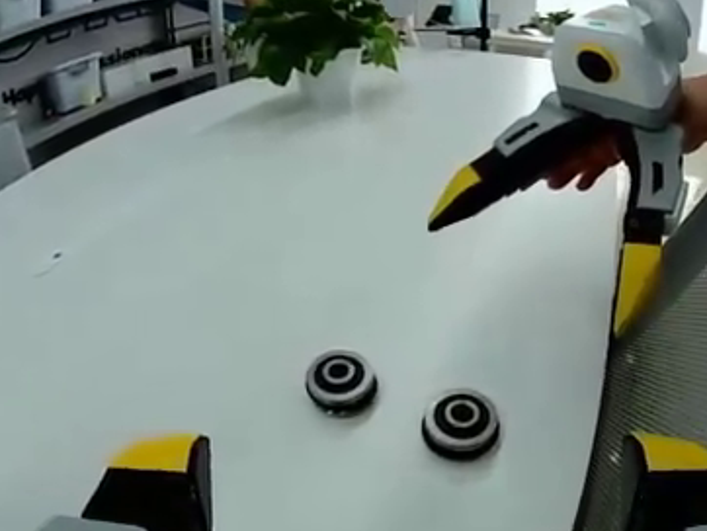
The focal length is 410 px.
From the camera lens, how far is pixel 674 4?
0.141 m

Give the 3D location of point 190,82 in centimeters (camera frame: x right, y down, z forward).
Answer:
(-123.2, -127.7, 263.3)

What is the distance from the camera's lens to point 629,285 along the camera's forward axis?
17.3 centimetres

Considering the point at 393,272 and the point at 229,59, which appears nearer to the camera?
the point at 393,272

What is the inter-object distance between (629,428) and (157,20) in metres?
3.198

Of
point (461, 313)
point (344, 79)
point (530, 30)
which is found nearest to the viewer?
point (461, 313)

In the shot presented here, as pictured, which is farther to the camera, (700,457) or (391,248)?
(391,248)

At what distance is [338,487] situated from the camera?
0.208 m

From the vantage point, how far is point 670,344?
0.738 ft

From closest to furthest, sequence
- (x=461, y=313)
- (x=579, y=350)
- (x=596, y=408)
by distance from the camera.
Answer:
(x=596, y=408)
(x=579, y=350)
(x=461, y=313)

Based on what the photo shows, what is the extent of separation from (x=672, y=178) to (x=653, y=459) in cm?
17.9

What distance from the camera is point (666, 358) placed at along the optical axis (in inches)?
8.75

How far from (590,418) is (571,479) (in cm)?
4.7

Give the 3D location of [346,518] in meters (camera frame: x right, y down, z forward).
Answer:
(-0.010, 0.134, 0.192)

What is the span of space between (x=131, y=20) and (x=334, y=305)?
2879 millimetres

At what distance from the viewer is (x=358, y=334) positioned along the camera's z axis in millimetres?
305

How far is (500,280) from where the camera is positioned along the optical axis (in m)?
0.340

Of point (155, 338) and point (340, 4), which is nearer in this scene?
point (155, 338)

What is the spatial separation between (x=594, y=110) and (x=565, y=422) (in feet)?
0.652

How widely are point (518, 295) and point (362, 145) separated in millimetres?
402

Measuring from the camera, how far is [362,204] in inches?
18.54

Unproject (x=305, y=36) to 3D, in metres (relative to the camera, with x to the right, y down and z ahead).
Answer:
(-0.115, -0.457, 0.745)

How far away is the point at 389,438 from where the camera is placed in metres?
0.231
